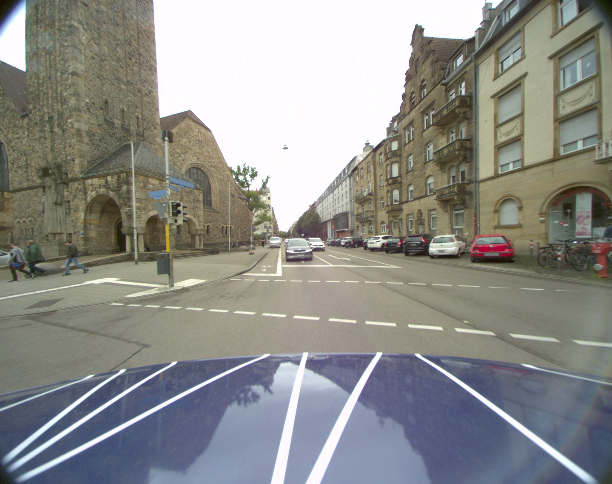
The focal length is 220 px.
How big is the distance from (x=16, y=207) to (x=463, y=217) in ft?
137

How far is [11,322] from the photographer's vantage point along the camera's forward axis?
5.33 meters

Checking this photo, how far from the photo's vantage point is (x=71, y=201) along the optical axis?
18.0 meters

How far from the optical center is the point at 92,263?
13607mm

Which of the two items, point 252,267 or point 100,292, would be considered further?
point 252,267

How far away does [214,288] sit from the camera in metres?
8.49

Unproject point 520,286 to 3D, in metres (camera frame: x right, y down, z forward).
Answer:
(6.82, 1.42, 6.92)

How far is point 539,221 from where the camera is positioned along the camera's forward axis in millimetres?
13505

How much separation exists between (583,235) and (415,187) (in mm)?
15432

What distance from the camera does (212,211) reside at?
3347 centimetres

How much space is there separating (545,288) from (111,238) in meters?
27.6

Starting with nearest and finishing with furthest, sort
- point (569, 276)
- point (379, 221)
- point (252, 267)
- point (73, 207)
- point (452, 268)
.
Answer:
point (569, 276)
point (452, 268)
point (252, 267)
point (73, 207)
point (379, 221)

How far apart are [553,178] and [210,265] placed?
21.4 meters

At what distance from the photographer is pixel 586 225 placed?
1166cm

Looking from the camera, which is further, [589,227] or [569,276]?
[589,227]

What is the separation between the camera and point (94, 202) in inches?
686

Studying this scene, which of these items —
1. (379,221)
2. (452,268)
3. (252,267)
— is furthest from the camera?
(379,221)

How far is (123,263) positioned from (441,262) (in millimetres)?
21359

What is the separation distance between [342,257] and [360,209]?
26.5 m

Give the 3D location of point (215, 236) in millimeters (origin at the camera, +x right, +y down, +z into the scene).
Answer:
(-14027, -877, 33895)

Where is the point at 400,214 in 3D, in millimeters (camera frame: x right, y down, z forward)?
(12578, -3609, 29202)

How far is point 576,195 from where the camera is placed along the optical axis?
12.0m

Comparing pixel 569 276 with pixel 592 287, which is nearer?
pixel 592 287
